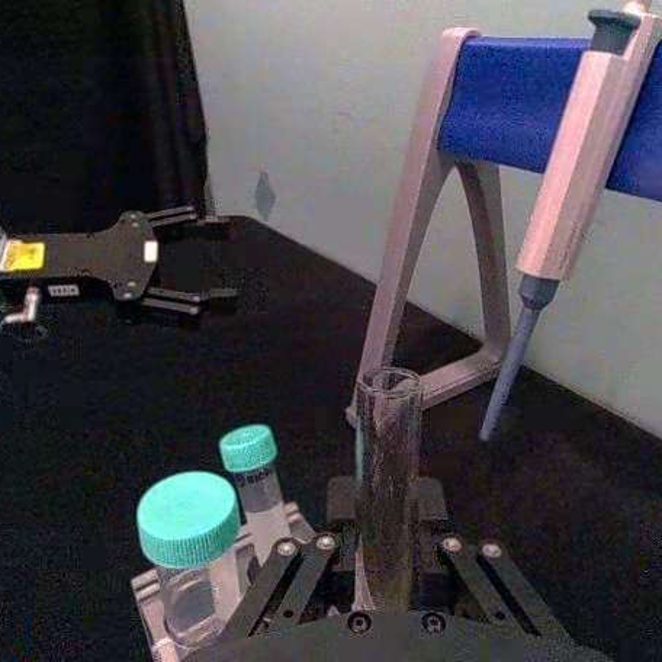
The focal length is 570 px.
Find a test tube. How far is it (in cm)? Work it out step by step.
Position in the image: (388, 392)
Edge pixels: (358, 489), (412, 490)
Apparent span = sqrt((412 - 358)^2 + (490 - 489)^2) = 54 px
True span: about 1.3 cm
Depth = focal length * true span / apparent span = 570 * 1.3 / 54 = 13.7 cm
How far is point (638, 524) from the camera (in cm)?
34.6
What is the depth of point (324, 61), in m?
0.650
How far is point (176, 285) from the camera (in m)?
0.690
